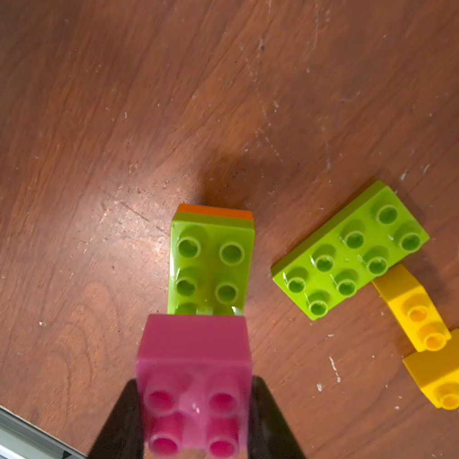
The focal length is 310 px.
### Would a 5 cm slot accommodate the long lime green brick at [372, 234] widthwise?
Yes.

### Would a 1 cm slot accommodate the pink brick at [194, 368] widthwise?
No.

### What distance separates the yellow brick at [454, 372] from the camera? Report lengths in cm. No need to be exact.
Approx. 15 cm.

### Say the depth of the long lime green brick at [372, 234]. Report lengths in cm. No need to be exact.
Approx. 14 cm.

